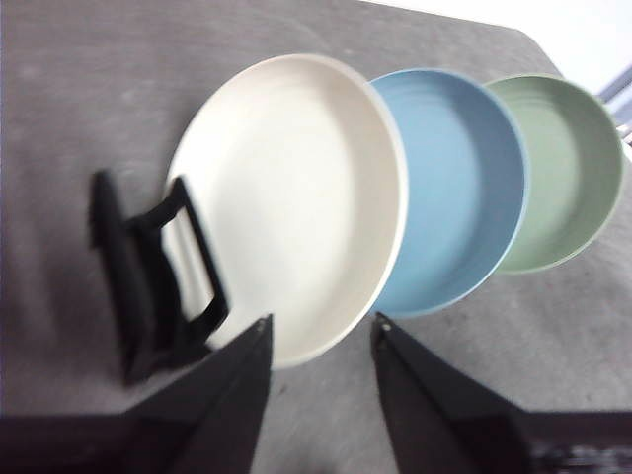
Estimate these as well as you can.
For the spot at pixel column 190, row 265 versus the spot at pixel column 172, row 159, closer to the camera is the spot at pixel column 190, row 265.
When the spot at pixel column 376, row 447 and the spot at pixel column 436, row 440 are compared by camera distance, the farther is the spot at pixel column 376, row 447.
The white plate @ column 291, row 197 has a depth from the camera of 32.0 cm.
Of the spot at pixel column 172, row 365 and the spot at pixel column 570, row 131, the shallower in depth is the spot at pixel column 172, row 365.
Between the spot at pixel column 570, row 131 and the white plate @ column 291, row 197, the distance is 30.8 cm.
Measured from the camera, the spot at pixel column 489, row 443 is 6.2 cm away.
